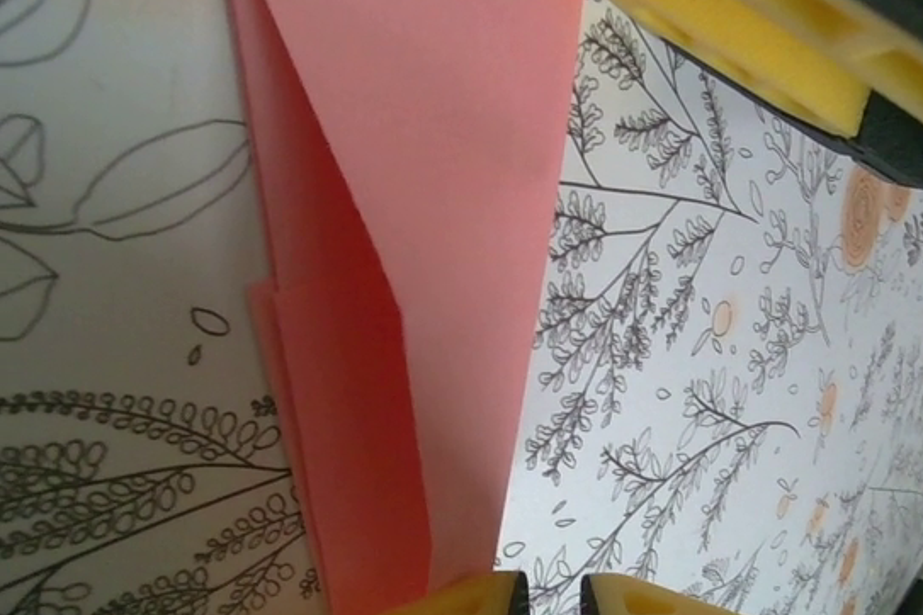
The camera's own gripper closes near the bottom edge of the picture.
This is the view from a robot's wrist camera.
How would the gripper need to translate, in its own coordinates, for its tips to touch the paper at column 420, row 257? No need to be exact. 19 millimetres to the left, then 45 millimetres up, then 19 millimetres forward
